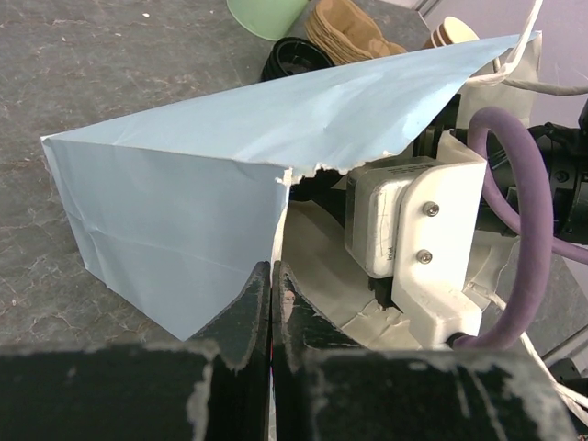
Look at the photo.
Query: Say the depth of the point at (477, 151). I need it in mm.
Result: 163 millimetres
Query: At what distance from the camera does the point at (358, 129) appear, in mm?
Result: 139 millimetres
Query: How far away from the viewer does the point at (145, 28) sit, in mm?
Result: 462 millimetres
